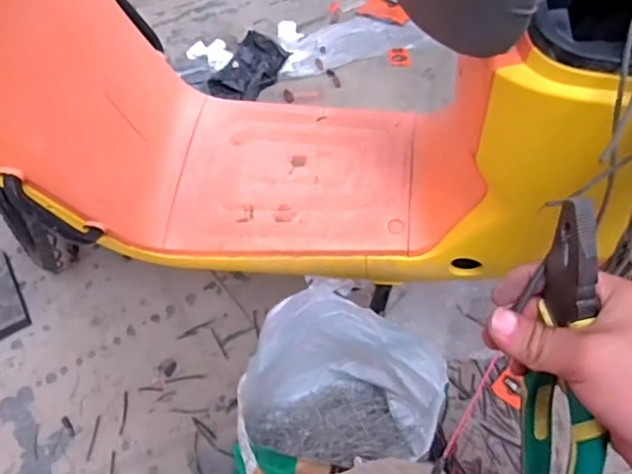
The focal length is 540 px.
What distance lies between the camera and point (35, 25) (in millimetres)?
574

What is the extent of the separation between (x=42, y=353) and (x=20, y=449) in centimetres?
15.8

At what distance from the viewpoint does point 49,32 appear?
0.59 metres

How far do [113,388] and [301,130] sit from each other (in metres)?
0.51

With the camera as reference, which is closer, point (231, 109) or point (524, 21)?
point (524, 21)

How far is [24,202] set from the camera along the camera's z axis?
1.960 feet

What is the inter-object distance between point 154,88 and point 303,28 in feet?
2.78

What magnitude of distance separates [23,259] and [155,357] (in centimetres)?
35.7

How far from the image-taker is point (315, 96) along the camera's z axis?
4.296 ft

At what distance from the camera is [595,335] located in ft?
0.90

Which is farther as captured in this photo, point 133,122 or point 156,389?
point 156,389

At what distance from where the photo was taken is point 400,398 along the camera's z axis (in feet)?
2.58

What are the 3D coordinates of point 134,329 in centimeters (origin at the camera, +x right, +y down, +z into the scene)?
(-31.4, 16.1, 94.1)

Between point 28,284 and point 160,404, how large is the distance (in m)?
0.36

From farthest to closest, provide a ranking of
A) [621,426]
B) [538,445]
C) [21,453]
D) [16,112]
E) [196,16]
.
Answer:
[196,16]
[21,453]
[16,112]
[538,445]
[621,426]

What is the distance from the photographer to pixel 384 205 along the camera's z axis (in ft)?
2.40

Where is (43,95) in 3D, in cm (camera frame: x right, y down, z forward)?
(-29.7, -15.5, 59.0)

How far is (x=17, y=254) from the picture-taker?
3.450ft

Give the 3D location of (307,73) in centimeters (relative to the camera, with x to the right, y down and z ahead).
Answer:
(-2.1, -41.5, 136.9)

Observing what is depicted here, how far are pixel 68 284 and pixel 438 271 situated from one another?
0.69m

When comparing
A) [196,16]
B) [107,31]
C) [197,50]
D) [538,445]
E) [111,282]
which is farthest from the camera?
[196,16]

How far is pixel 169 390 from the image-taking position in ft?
2.88

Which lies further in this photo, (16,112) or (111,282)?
(111,282)
